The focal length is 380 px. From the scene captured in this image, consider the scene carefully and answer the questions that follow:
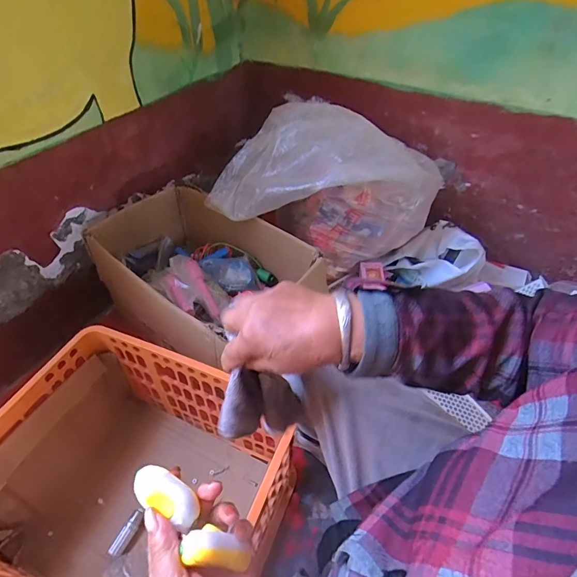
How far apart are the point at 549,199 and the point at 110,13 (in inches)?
48.84

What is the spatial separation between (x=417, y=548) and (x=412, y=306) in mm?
172

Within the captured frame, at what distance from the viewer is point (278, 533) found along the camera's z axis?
757mm

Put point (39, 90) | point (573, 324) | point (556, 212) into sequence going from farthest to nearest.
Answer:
point (556, 212)
point (39, 90)
point (573, 324)

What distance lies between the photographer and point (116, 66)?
3.239ft

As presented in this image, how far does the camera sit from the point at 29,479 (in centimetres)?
73.4

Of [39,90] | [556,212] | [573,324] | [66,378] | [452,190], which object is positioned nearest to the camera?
[573,324]

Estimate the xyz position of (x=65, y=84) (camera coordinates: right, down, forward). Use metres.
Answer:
(-0.525, -0.481, 0.895)

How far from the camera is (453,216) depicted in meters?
1.245

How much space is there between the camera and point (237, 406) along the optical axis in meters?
0.385

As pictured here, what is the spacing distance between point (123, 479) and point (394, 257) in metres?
0.904

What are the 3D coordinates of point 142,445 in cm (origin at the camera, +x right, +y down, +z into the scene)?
(-33.6, 36.3, 87.6)

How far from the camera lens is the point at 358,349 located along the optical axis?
30.9 centimetres

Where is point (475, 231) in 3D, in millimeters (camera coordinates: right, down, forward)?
(609, -186, 1232)

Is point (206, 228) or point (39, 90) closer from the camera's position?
point (39, 90)

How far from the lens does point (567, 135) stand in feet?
3.100

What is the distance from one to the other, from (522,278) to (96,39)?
1386 millimetres

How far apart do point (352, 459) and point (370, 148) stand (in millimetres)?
711

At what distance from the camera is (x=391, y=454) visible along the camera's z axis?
0.445 metres

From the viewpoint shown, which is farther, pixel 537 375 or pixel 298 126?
pixel 298 126

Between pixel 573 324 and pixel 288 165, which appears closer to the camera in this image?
pixel 573 324

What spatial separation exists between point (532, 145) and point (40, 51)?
119.8cm

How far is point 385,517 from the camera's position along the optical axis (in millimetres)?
294
